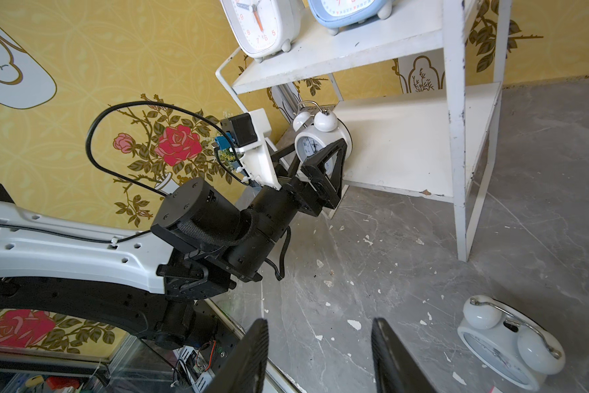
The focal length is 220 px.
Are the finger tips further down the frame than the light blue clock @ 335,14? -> yes
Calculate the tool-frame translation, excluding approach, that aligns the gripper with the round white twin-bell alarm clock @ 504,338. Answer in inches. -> 7.9 inches to the right, 5.5 inches down
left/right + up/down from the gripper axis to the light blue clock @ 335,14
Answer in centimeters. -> 1.7 centimeters to the right, 14.1 centimeters up
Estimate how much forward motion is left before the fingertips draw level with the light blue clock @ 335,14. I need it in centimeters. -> 20.2 centimeters
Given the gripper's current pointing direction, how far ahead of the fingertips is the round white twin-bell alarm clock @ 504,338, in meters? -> 0.091 meters
